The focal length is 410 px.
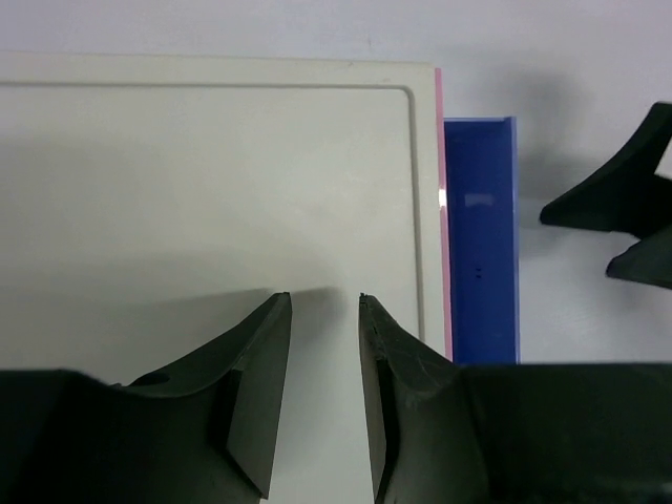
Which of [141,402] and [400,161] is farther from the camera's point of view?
[400,161]

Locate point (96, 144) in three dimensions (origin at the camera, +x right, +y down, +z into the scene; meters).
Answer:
(-0.080, -0.035, 0.134)

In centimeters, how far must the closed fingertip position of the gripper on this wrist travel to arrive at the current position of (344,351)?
2.7

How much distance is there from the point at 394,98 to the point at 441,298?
0.273ft

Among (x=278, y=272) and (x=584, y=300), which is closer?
(x=278, y=272)

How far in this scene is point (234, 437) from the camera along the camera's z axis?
66mm

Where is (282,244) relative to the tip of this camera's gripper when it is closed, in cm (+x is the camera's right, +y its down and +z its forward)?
(-1.5, -2.2, 0.5)

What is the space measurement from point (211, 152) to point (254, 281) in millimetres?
49

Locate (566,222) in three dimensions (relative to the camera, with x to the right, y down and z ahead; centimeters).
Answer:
(17.9, -2.4, 32.3)

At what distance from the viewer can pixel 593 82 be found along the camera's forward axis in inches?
14.94

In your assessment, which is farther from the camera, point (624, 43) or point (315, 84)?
point (624, 43)

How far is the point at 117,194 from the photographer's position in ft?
0.45

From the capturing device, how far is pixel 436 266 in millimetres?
169

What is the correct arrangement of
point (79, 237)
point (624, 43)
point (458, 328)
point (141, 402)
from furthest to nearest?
point (624, 43) > point (458, 328) > point (79, 237) > point (141, 402)

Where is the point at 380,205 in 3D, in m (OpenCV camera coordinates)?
(0.016, -0.019, 0.164)

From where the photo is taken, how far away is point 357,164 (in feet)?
0.52

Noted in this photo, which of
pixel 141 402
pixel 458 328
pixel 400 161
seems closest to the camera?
pixel 141 402

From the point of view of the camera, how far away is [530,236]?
1.232 ft

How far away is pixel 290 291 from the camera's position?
156 mm

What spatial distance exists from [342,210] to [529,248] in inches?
10.93

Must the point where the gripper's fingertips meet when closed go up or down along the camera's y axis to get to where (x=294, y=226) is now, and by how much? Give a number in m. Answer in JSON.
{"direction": "up", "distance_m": 0.028}

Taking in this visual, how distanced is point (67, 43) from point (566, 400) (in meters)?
0.33

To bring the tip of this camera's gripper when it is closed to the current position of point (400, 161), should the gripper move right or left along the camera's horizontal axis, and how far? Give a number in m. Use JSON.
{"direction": "right", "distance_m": 0.031}

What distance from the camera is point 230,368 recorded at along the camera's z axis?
0.08m

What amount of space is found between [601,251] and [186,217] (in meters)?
0.40

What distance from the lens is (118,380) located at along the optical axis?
0.14m

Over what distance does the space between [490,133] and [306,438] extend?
9.15 inches
